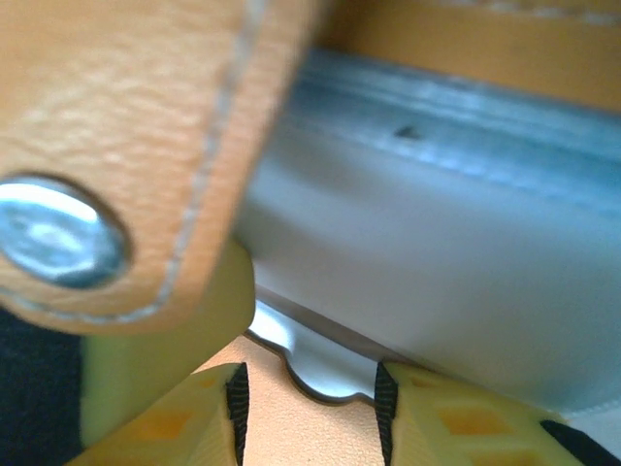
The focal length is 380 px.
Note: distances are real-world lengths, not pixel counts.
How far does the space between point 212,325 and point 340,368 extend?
4.8 centimetres

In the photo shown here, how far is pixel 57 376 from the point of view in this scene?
0.040 m

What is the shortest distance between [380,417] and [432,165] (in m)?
0.069

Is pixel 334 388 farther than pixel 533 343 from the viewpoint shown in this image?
Yes

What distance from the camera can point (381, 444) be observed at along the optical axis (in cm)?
9.3

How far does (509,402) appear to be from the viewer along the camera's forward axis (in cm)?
6.9

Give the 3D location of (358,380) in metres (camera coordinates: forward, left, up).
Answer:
(0.100, -0.013, -0.037)

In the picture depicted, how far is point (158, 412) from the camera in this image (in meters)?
0.069

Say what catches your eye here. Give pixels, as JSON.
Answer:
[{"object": "metal snap", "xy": [58, 233]}, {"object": "grey-white card", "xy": [437, 261]}]

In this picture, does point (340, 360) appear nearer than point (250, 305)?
No

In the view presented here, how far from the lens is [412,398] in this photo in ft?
0.234

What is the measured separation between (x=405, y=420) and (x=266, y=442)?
0.058 meters

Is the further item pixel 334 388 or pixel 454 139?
pixel 334 388

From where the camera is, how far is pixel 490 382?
7.6 cm

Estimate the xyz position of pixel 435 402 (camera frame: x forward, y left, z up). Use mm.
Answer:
(69, -23, -30)

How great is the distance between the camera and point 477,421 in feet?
0.214

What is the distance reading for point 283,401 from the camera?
10.8 centimetres

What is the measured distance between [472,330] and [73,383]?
0.060m
